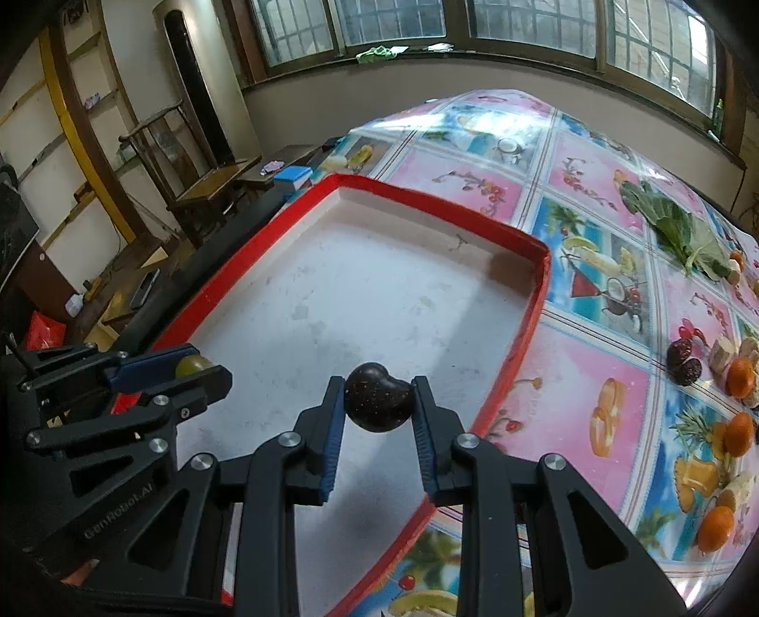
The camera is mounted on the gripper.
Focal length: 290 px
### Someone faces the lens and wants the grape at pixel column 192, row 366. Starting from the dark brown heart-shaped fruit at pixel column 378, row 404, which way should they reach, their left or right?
right

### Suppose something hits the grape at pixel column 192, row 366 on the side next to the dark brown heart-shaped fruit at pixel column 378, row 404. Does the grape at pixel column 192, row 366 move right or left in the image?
left

